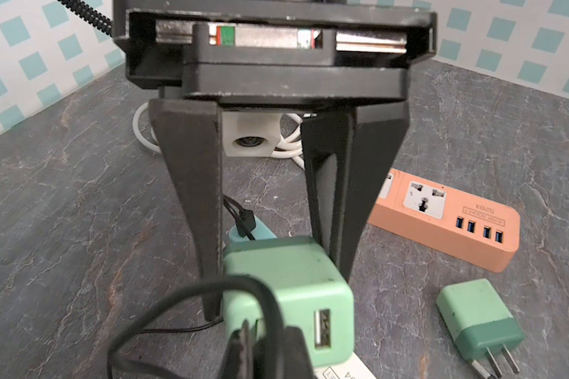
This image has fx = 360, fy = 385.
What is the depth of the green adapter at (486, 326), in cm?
25.3
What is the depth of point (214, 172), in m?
0.108
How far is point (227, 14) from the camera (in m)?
0.103
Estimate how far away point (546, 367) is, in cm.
26.3
